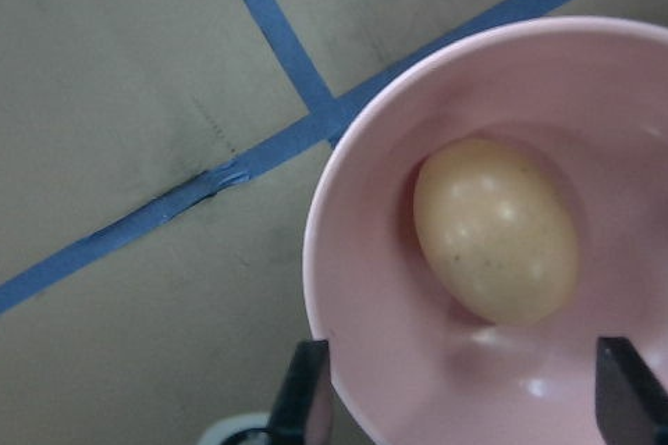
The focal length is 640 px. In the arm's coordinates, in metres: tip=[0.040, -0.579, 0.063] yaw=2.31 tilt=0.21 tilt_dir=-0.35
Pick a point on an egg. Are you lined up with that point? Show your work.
Egg: pixel (494, 224)
Spot straight below the gripper: (471, 315)
Error right in the image ≈ 0.006 m
Error up in the image ≈ 0.028 m
Image right, in the arm's axes = (cos(yaw), sin(yaw)) = (cos(2.31), sin(2.31)) = (-0.674, 0.739)
Image up, in the arm's axes = (-sin(yaw), cos(yaw)) = (-0.739, -0.674)
Move = error right * image right + error up * image up = 0.006 * (-0.674, 0.739) + 0.028 * (-0.739, -0.674) = (-0.025, -0.014) m
Goal = tip + move = (0.040, -0.579) + (-0.025, -0.014) = (0.015, -0.593) m
Distance to move = sqrt((-0.025)^2 + (-0.014)^2) = 0.029 m
Lined up (within 0.02 m)? 0.029 >= 0.02, so no
